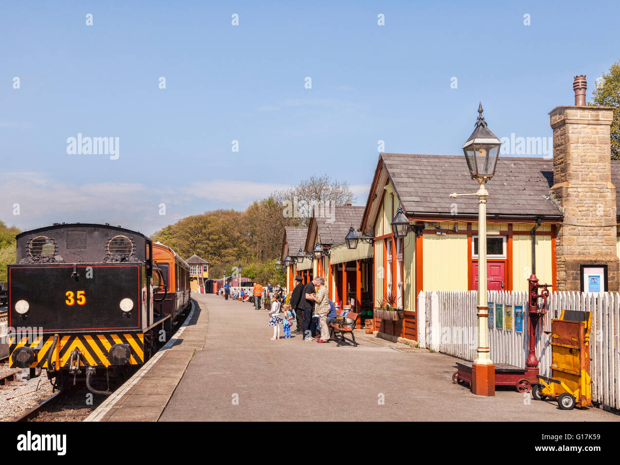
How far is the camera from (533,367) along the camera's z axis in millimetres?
9077

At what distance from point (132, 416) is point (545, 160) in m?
15.4

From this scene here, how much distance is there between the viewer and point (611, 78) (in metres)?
34.5

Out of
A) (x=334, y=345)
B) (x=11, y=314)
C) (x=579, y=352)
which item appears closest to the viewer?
(x=579, y=352)

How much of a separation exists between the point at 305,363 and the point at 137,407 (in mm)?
5069

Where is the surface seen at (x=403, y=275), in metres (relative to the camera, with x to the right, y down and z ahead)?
(2.63, 1.20, 16.90)

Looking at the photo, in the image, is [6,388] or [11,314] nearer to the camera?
[11,314]

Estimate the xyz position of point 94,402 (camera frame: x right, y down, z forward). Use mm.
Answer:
(-4094, 3230, 11406)

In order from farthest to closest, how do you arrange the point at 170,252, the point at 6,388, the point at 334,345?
the point at 170,252
the point at 334,345
the point at 6,388

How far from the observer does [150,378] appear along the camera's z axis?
33.3 feet

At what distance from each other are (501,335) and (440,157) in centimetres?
811

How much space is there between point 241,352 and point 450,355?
4.82 m

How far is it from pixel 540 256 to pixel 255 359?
324 inches

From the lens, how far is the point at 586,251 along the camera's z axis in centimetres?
1598

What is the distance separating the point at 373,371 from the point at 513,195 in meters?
7.76

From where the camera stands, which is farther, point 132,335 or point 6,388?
point 6,388

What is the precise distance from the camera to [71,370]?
1050cm

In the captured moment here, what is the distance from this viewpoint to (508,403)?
825 cm

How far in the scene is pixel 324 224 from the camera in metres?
30.9

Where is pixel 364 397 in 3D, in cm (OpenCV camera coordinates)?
(79, 237, 863)

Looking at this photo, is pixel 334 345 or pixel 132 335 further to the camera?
pixel 334 345

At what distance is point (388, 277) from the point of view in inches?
722

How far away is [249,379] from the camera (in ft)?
33.6
